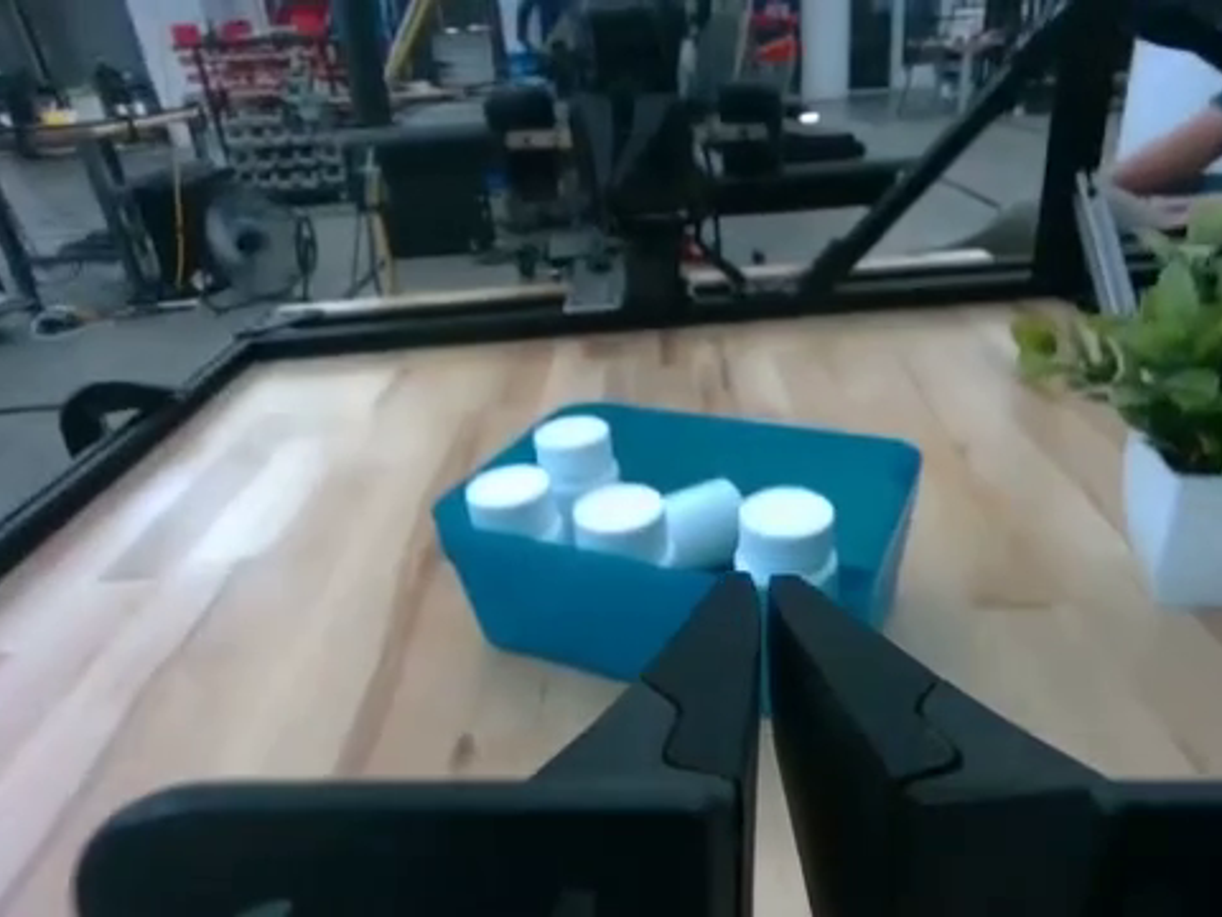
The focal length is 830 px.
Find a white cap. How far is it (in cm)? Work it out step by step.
Location: (785, 538)
Endpoints: (739, 531), (831, 531)
Size in the image = 831 - 739 = 92 px
Physical size ~ 3.3 cm
Distance from the camera = focal length * physical size / size in the image = 830 * 3.3 / 92 = 29.8 cm
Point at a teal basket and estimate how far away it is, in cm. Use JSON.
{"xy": [581, 610], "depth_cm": 30.1}
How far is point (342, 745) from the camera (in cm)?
28.9
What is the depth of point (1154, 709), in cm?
28.0
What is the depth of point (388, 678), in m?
0.316
